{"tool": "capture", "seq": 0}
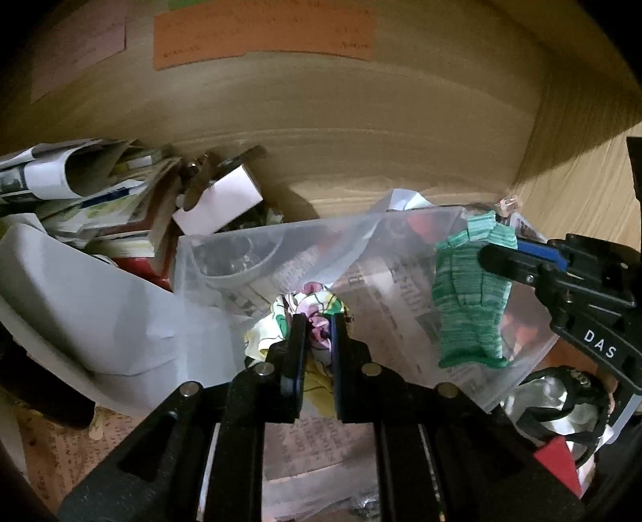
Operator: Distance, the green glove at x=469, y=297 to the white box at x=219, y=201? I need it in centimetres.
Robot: 19.3 centimeters
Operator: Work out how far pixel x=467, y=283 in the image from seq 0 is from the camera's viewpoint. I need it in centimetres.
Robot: 14.3 centimeters
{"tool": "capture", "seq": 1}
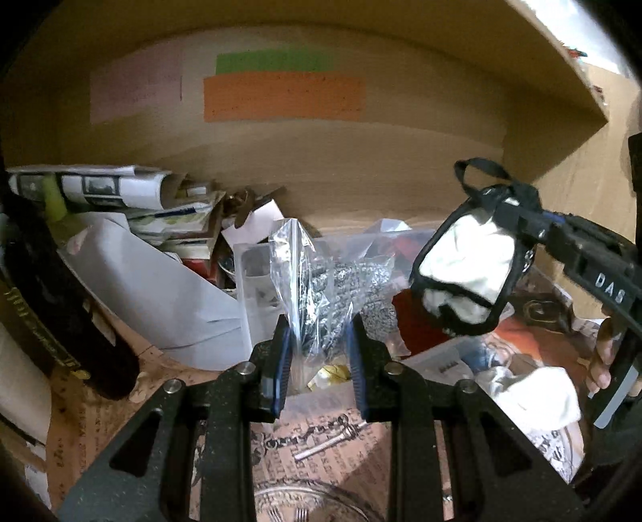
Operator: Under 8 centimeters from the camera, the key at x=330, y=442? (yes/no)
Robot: no
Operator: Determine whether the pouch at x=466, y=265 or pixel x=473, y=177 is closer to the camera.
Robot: the pouch at x=466, y=265
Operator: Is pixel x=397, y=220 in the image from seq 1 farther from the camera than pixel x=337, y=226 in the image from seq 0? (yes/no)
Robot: yes
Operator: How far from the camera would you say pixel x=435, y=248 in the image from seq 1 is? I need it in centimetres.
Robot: 18.2 centimeters
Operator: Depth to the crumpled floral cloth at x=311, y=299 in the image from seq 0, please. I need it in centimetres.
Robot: 12.3 centimeters
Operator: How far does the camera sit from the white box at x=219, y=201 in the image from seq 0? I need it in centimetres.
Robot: 17.6 centimeters
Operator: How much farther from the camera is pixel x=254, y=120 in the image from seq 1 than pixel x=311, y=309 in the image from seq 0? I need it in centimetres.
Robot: 14.3 centimeters
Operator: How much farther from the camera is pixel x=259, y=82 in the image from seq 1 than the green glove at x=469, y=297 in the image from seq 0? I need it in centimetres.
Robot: 9.2 centimeters
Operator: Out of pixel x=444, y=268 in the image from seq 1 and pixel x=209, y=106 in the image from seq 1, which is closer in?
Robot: pixel x=444, y=268 in the image from seq 1
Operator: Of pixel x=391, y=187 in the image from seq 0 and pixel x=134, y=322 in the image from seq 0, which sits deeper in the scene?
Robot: pixel x=391, y=187 in the image from seq 0
